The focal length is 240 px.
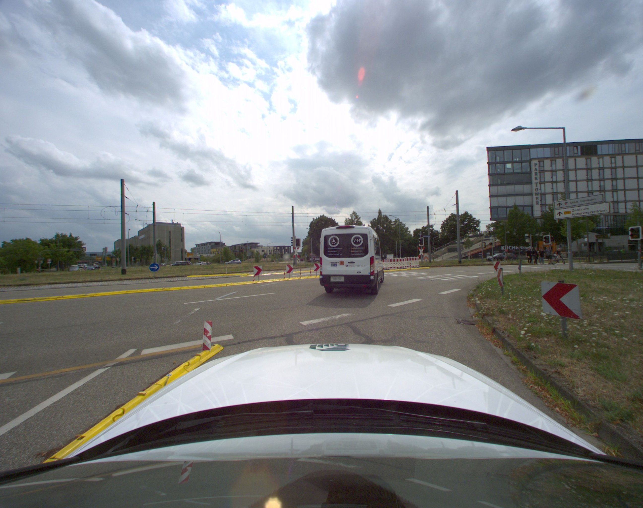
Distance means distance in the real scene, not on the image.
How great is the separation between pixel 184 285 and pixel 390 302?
1052cm

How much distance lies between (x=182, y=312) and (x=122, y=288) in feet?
26.9

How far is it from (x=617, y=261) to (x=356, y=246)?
3484cm

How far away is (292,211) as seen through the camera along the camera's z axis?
3538 cm

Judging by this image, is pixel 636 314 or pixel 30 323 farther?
pixel 30 323

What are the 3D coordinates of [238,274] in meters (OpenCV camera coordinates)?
(-6.43, 1.58, 17.57)

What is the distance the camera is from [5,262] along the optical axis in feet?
181

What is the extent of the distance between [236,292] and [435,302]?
7246 mm

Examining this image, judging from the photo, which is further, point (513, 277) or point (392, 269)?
point (392, 269)

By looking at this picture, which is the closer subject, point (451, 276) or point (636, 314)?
point (636, 314)

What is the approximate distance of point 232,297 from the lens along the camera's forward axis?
8404 millimetres

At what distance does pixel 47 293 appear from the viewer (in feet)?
34.8

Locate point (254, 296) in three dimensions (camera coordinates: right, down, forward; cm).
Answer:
(-261, 157, 882)

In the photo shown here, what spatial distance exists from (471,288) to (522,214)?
169ft

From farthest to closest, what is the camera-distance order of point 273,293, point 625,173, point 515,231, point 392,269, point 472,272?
point 625,173
point 515,231
point 392,269
point 472,272
point 273,293

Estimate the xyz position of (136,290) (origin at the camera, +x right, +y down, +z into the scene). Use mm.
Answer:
(-8212, 1636, 10447)

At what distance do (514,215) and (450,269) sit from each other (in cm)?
4004

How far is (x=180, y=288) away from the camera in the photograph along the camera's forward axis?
1107cm

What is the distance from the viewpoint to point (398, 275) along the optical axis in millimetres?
15795

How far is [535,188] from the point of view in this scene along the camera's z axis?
62.2 metres

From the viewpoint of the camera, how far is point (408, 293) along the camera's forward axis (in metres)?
8.92

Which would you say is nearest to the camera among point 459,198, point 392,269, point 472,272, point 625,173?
point 472,272

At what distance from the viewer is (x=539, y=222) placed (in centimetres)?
4826
